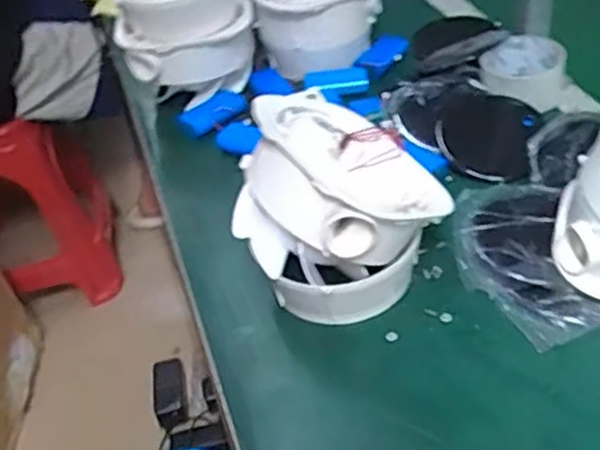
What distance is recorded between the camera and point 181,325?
5.663 feet

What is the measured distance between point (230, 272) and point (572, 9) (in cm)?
120.1

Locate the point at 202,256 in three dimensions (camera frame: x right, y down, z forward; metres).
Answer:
(-0.078, 0.026, 0.603)

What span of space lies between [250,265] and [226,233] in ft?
0.16

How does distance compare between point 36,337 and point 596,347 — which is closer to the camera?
point 596,347

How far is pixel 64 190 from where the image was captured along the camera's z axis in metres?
1.65

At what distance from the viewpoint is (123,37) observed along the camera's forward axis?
78.0 centimetres

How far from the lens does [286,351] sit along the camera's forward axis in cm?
53.6

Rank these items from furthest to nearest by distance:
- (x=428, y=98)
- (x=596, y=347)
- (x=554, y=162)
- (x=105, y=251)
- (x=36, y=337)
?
(x=105, y=251), (x=36, y=337), (x=428, y=98), (x=554, y=162), (x=596, y=347)

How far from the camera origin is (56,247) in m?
1.66

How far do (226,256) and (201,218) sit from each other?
0.07 meters

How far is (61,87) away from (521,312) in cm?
133.8

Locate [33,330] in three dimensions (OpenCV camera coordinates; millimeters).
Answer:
(-525, 211, 1518)

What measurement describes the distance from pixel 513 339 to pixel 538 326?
0.02m

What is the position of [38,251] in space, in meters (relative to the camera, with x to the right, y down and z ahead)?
(-0.564, 0.058, 1.660)

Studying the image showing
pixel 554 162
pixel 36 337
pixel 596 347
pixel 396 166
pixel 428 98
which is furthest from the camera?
pixel 36 337

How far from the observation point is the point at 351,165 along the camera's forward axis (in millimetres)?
561

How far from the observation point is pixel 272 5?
2.565 feet

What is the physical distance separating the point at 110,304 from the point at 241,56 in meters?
1.16

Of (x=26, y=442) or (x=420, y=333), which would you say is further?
(x=26, y=442)

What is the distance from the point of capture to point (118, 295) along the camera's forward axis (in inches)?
71.10

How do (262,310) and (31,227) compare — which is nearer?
(262,310)

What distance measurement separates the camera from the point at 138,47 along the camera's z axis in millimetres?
794
